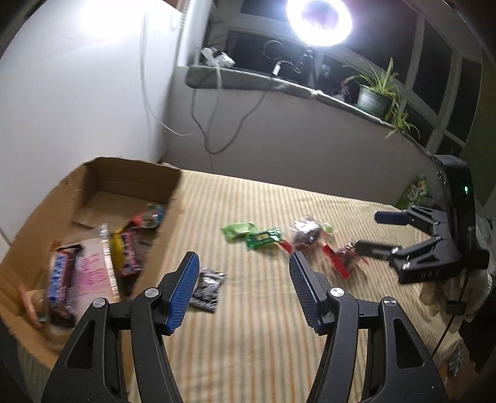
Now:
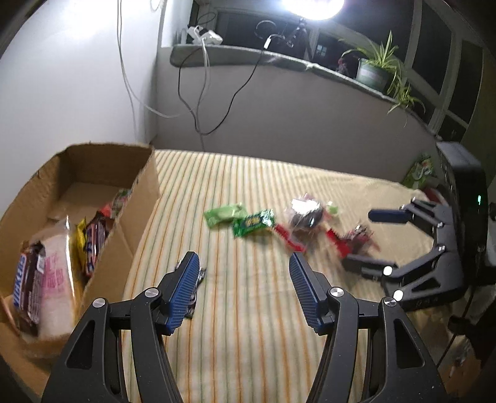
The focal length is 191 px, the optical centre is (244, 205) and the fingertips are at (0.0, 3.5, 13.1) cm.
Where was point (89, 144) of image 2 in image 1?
[118, 158]
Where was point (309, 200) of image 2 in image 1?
[309, 221]
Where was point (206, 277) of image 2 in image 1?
[225, 280]
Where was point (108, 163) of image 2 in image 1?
[136, 178]
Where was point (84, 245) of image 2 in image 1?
[122, 250]
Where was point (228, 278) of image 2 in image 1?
[243, 281]
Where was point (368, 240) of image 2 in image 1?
[357, 255]
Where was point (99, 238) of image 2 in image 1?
[135, 245]
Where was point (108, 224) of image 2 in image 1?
[142, 233]
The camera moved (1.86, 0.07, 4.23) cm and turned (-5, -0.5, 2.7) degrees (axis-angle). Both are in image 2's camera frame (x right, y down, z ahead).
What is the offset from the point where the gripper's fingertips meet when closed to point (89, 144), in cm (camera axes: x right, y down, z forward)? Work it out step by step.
In image 1: (118, 158)
Lens distortion: too large to triangulate
Estimated depth ≈ 17.4 cm
Right of the camera ≈ -19.7 cm
Down from the camera ≈ -7.7 cm
From the fingertips = (right, down, depth) − fingertips = (-19.7, -7.7, 17.4) − (0.0, 3.5, 13.1) = (-19.7, -11.2, 4.3) cm
Would closing now pinch that exact spot? no
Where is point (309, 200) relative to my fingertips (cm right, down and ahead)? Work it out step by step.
In image 1: (309, 221)
Lens distortion: small
With the camera's turn undone = (309, 221) rotated by (5, 0.5, -2.7) degrees = (311, 201)
Parallax in x = 311 − 309 = 2 px, too small to triangulate
Estimated depth ≈ 22.7 cm
Right of the camera ≈ 8.1 cm
Down from the camera ≈ -0.6 cm
From the fingertips = (right, down, depth) − fingertips = (8.1, -0.6, 22.7) − (0.0, 3.5, 13.1) = (8.1, -4.1, 9.6) cm
Would closing now pinch that exact spot? no
